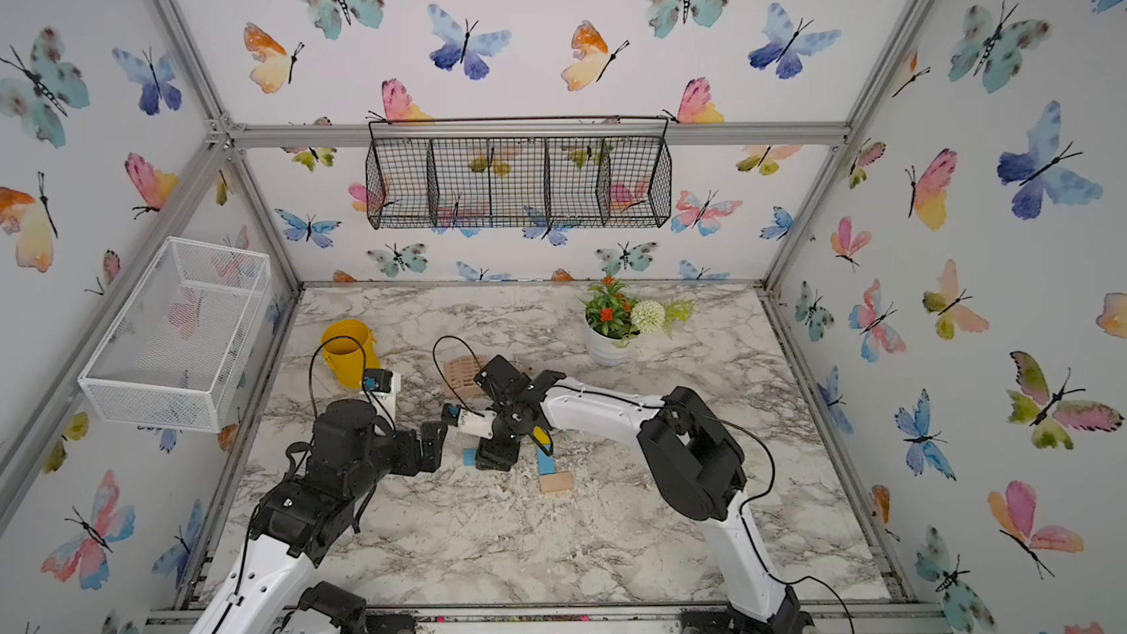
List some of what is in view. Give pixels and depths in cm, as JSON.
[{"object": "tan building block", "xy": [554, 481], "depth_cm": 90.8}]
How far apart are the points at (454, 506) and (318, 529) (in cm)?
40.4
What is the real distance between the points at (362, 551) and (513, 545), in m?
0.25
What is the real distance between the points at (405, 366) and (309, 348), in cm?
22.2
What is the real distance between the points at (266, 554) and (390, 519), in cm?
40.6
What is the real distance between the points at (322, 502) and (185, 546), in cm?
53.3
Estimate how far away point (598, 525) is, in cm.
86.9
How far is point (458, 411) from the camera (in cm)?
85.0
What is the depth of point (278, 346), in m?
1.18
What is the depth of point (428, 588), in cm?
81.0
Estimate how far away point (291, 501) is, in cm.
52.5
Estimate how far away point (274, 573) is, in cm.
47.7
